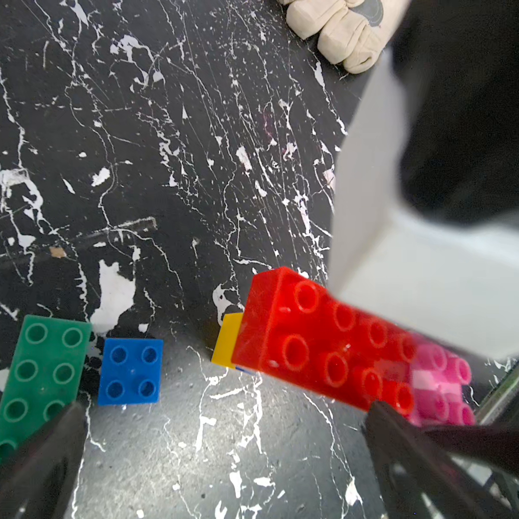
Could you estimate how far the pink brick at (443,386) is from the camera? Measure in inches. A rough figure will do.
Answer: 4in
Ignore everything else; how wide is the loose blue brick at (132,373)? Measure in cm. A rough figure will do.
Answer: 3cm
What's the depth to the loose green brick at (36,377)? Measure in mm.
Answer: 139mm
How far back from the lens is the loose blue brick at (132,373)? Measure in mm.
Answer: 156mm
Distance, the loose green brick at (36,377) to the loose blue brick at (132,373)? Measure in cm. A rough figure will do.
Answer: 4cm
